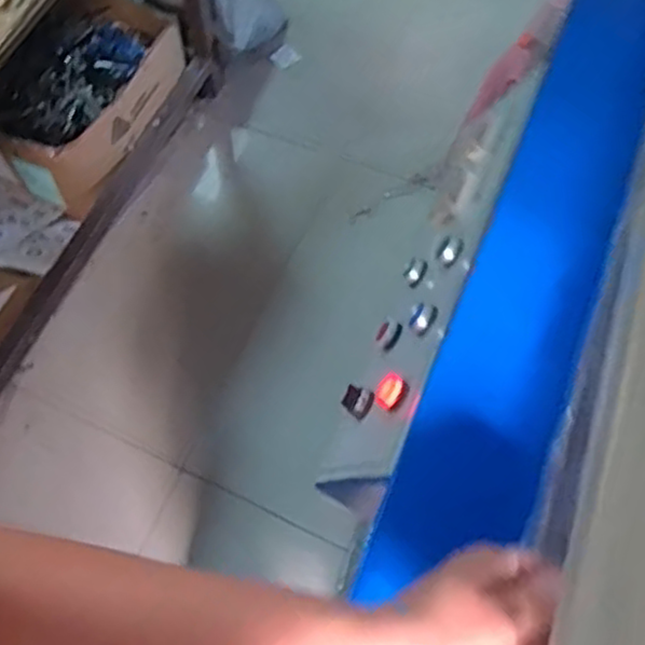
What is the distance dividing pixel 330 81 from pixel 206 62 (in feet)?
1.139

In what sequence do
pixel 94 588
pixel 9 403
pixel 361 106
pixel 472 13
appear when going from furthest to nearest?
pixel 472 13 > pixel 361 106 > pixel 9 403 > pixel 94 588

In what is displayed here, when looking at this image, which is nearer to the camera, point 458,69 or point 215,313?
point 215,313

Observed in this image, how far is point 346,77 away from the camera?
6.344ft

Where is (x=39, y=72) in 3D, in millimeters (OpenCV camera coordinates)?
(-681, -600, 1660)

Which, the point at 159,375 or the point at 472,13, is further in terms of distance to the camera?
the point at 472,13

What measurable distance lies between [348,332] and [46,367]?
68.6 cm

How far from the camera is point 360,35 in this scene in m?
2.056

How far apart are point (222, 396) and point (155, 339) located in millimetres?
209

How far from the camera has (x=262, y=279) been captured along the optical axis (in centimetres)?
173.6

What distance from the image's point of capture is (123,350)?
1.680m

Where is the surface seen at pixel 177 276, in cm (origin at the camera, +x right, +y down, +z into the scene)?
(-34.9, -11.1, 174.6)

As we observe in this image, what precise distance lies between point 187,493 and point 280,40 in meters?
1.266

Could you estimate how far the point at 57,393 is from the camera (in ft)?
5.309

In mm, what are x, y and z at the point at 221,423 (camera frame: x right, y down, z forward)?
(-222, 217, 1631)

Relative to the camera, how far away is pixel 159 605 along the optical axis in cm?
38.8

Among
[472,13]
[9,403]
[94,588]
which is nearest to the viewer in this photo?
[94,588]

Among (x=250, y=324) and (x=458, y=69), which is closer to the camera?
(x=250, y=324)

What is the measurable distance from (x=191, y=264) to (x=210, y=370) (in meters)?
0.264

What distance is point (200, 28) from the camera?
1.721 meters

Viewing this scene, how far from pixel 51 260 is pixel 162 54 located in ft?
1.798

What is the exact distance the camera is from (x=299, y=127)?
194.9cm

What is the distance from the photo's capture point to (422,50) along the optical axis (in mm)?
2068
